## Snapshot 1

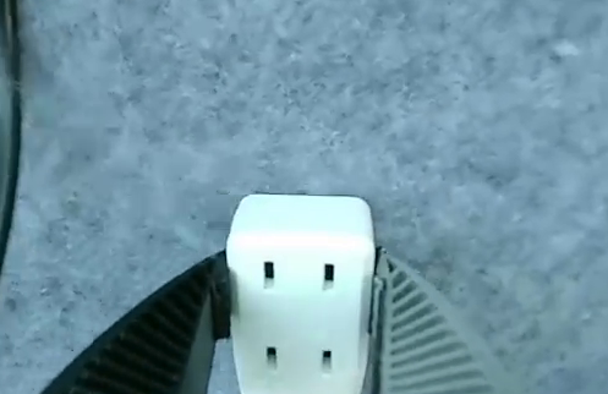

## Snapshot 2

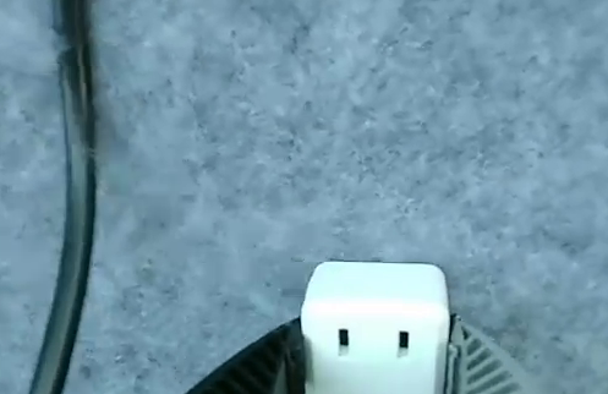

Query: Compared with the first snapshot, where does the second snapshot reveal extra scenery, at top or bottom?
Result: Top.
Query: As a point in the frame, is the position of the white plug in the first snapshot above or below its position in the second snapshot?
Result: Above.
